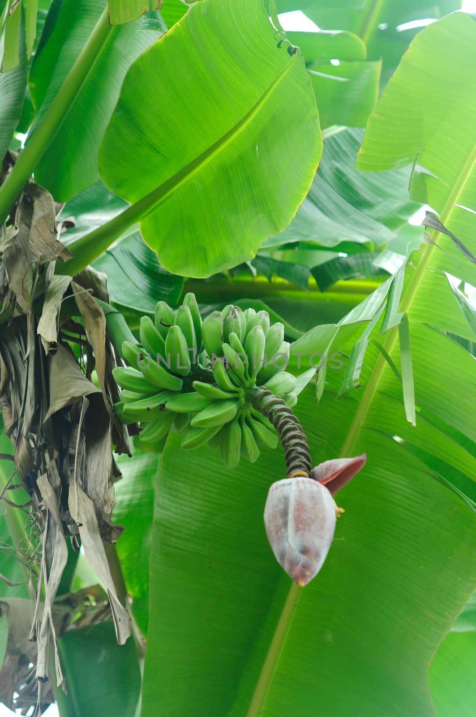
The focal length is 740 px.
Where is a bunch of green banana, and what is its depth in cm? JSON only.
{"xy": [205, 378], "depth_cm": 165.3}
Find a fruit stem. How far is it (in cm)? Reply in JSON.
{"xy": [285, 430], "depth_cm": 130.1}
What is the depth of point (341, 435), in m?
2.16
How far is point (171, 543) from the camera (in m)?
2.08
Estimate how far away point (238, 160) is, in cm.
206.0
